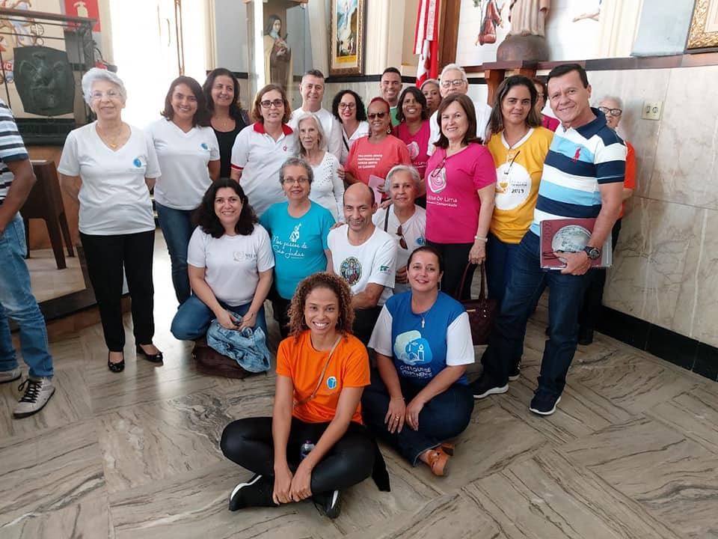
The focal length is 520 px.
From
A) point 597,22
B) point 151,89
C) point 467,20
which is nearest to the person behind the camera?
point 597,22

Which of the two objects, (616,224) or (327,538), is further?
(616,224)

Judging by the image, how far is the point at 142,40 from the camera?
583cm

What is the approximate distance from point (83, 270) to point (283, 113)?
158cm

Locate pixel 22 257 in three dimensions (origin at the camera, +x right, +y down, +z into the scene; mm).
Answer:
(-1402, -51, 2184)

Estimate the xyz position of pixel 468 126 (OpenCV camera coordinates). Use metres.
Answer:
(0.49, -0.64, 2.33)

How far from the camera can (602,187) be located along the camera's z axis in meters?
1.97

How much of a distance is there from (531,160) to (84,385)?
2.30 metres

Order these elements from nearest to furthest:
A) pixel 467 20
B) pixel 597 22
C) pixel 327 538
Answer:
pixel 327 538 < pixel 597 22 < pixel 467 20

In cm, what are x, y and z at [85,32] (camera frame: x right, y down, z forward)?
(-165, -143, 316)

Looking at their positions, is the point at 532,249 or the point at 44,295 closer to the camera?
the point at 532,249

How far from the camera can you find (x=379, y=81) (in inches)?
209

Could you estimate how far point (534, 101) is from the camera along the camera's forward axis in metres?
2.21

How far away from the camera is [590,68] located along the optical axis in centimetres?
322

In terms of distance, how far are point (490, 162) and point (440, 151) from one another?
0.26m

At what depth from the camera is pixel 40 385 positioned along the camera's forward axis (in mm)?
2344

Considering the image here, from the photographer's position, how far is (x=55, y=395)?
242cm

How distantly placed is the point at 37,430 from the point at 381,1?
15.4 feet

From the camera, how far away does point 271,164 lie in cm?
293

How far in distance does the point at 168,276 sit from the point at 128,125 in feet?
6.32

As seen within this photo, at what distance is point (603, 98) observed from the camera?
3.13 metres

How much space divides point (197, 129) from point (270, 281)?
0.88 meters
